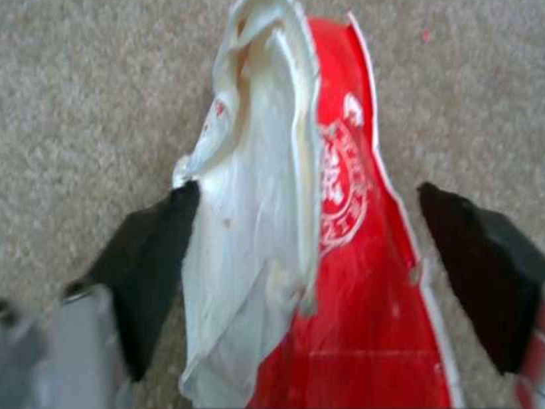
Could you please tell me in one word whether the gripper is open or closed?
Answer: Open
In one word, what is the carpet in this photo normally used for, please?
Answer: Flooring
Report the depth value at the red-white wrapper at 339,272. No need to be exact.
Answer: Approximately 106 mm.
What distance separates the point at 350,162 from the camera? No need to be exact.
Answer: Estimated at 116 mm.
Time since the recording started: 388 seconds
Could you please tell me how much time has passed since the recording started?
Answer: 388 seconds
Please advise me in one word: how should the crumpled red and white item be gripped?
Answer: Gently
Which is the more distant of the point at 50,121 and the point at 409,60?
Answer: Farther: the point at 409,60
